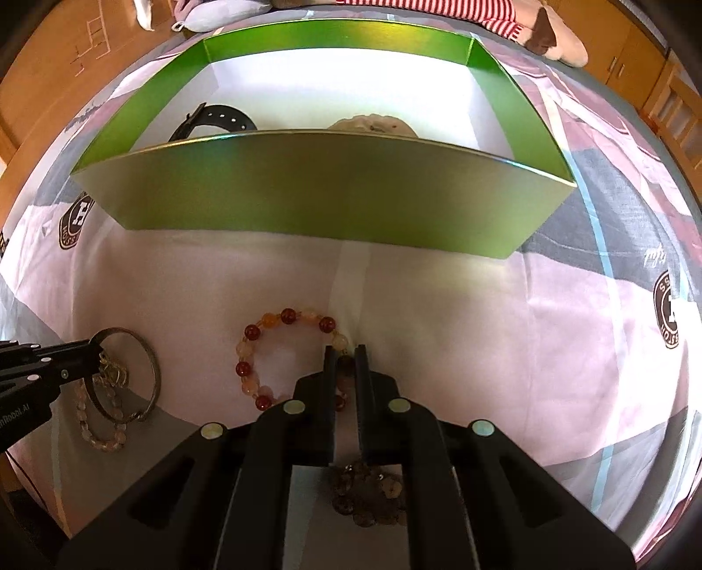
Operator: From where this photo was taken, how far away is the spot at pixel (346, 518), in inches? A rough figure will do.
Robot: 4 inches
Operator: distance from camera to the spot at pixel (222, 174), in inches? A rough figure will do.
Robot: 4 inches
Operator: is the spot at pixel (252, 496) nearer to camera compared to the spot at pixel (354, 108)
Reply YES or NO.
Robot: YES
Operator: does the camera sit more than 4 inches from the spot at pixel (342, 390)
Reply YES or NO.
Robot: YES
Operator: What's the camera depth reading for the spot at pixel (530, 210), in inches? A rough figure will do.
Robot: 4 inches
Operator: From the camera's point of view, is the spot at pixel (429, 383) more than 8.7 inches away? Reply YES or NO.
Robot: NO
